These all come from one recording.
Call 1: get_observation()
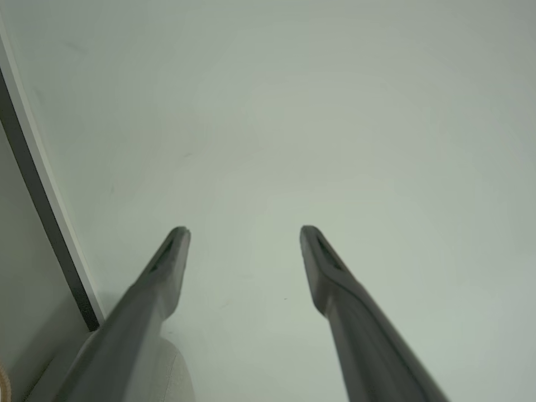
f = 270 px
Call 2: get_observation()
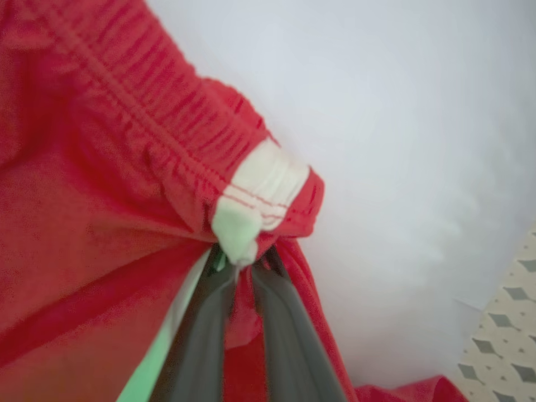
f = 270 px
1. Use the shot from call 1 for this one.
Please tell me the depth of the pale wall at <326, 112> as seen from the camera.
About 0.533 metres.
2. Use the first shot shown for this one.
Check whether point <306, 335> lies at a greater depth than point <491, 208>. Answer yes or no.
yes
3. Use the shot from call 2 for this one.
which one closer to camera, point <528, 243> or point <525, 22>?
The nearer one is point <525, 22>.
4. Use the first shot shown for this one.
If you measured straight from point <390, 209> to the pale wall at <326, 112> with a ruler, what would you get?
My estimate is 0.265 metres.
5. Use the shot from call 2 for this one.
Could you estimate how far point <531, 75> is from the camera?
Depth: 0.222 metres.
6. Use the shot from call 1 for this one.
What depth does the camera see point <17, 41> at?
The camera is 0.434 metres from point <17, 41>.
